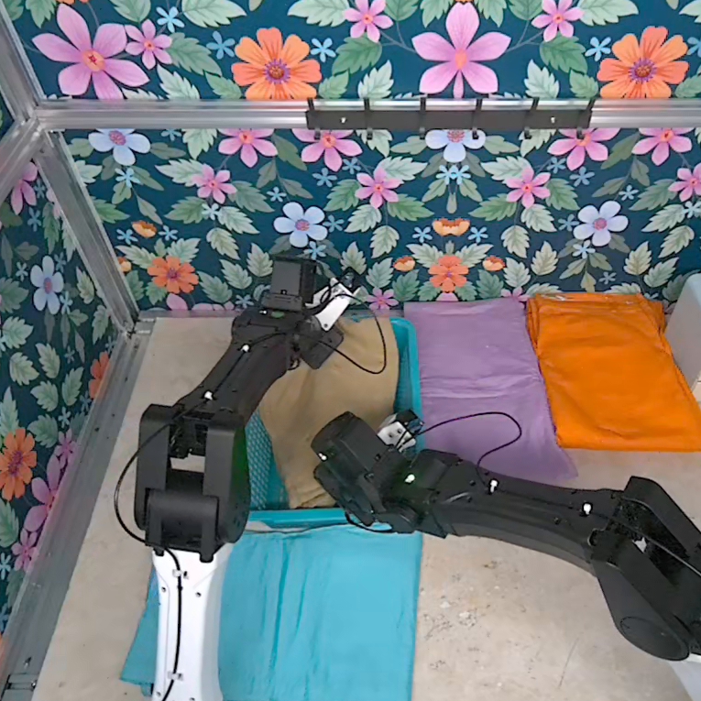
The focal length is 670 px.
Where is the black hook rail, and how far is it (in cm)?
(422, 119), 94.0 cm
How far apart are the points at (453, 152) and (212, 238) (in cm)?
43.4
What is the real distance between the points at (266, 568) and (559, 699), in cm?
40.8
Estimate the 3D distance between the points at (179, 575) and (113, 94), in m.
0.692
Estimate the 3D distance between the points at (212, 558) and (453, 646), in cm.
38.5
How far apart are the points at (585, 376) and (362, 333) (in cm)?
37.3
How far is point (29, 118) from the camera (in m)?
0.938
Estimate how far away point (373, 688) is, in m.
0.803
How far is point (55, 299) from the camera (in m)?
1.063
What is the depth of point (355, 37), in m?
0.885
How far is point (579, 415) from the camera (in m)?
1.047
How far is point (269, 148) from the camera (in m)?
1.015
